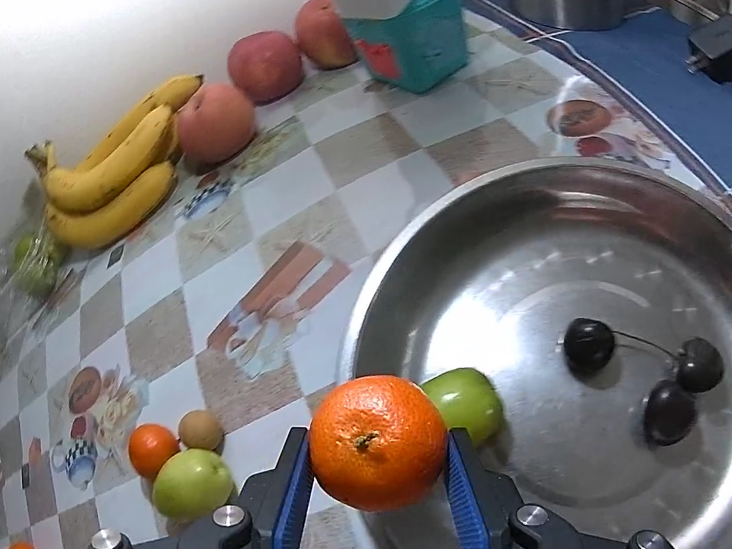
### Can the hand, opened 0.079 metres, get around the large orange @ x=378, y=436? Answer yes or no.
Yes.

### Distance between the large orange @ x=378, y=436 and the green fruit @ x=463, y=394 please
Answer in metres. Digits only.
0.072

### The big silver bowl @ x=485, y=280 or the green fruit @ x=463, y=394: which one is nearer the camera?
green fruit

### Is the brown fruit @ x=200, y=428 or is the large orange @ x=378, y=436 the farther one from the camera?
brown fruit

